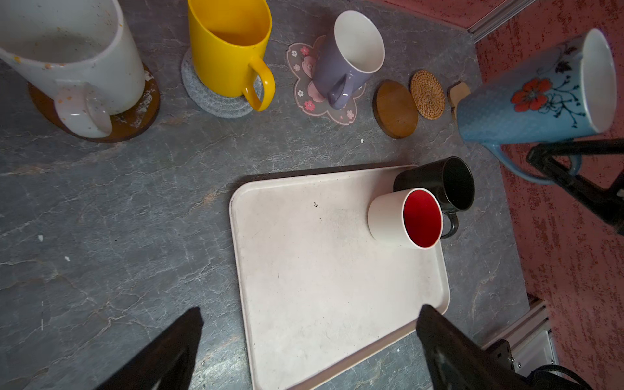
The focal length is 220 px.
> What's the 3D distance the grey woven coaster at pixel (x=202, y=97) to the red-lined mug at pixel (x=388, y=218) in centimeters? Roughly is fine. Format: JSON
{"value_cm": 31}
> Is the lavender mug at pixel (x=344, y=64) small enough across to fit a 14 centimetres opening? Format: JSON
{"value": true}
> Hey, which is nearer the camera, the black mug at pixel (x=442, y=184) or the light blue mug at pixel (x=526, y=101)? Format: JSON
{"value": "light blue mug"}
